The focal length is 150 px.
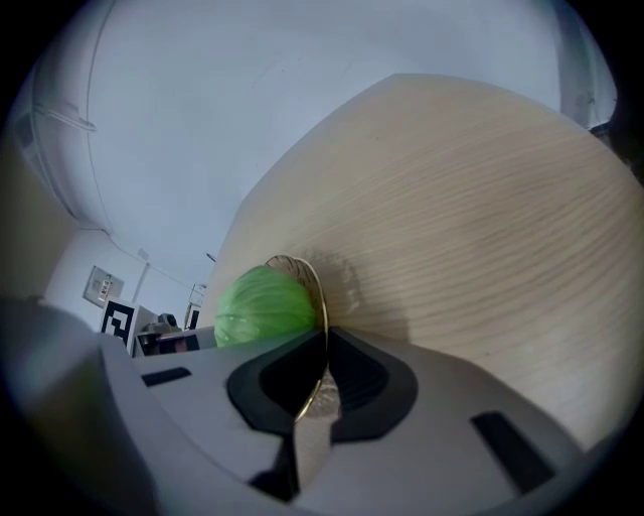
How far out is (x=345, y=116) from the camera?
1.139 ft

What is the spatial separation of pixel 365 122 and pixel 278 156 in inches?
22.10

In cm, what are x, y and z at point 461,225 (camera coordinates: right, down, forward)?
(9.4, -2.1, 8.1)

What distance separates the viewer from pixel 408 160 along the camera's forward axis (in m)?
0.14

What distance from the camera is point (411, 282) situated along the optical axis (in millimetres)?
92

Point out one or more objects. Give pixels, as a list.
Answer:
- round cabbage (260,303)

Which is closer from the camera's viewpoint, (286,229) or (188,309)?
(286,229)

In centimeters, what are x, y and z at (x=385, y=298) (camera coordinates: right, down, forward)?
(4.3, 3.0, 9.9)

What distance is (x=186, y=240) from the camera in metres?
1.18

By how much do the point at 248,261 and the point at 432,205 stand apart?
326 mm

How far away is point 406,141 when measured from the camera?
0.15 meters

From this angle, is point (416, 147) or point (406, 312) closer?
point (406, 312)

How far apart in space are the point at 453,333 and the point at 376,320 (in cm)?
4.8

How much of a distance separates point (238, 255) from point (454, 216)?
1.414ft

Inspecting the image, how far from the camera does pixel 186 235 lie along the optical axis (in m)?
1.12

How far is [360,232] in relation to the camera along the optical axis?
0.14 metres

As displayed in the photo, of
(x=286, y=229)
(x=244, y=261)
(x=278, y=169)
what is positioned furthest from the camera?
(x=278, y=169)

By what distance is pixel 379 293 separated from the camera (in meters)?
0.10
